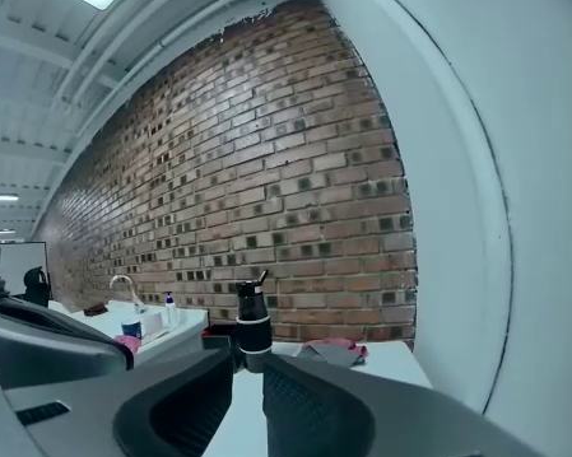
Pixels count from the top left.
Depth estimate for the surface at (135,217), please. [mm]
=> Around 978 millimeters.
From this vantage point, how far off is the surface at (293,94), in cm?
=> Depth: 75.0 centimeters.
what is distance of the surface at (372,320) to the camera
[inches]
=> Depth: 23.7 inches.
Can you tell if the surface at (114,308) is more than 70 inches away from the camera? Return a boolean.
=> False
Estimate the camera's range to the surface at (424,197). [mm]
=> Maybe 485 millimeters.
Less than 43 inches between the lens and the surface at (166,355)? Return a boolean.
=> True
